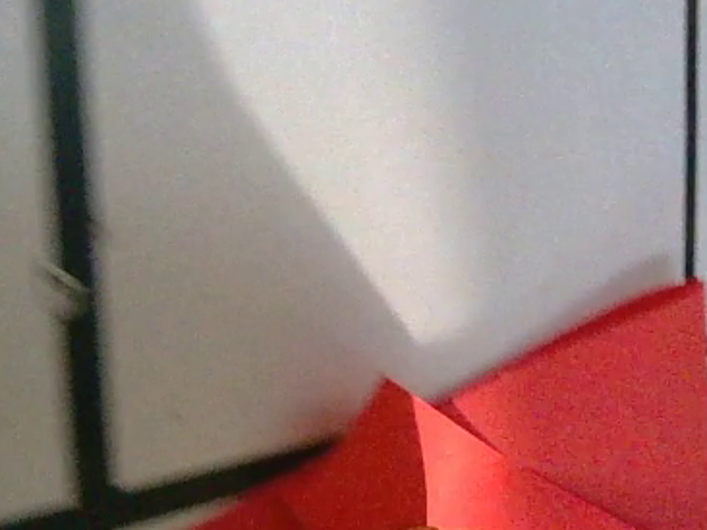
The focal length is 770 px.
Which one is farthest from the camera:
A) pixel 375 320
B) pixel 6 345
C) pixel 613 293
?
pixel 613 293

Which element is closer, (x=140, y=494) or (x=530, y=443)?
(x=140, y=494)

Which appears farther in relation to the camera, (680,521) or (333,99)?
(680,521)

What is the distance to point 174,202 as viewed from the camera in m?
0.074

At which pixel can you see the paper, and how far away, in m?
(619,403), 0.113 m

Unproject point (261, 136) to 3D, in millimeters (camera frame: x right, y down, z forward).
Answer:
(-9, -13, 79)

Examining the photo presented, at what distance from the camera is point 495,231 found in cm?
9.9

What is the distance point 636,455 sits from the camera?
11.6 cm

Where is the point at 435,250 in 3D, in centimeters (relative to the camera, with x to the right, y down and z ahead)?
(1.0, -0.2, 9.3)

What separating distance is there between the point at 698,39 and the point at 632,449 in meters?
0.069

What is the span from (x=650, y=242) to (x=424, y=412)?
53 millimetres

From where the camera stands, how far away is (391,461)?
85 millimetres

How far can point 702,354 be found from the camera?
0.125 metres

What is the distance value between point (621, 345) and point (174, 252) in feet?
0.230

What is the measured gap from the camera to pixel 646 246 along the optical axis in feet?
0.391

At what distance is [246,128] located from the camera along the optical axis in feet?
0.256

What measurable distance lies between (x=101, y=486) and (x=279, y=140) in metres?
0.038

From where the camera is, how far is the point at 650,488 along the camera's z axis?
0.392 feet
